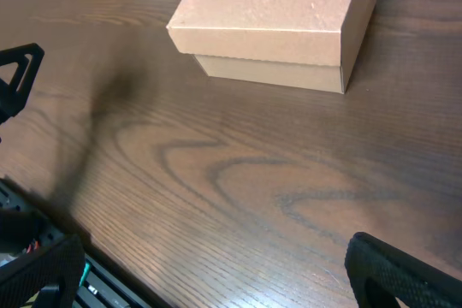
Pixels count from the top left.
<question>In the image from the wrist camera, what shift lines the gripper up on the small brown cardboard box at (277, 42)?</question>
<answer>61 millimetres right / 57 millimetres up</answer>
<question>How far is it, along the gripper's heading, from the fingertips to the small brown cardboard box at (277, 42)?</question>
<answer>216 millimetres</answer>
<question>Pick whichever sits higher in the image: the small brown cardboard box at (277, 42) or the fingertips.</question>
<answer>the small brown cardboard box at (277, 42)</answer>
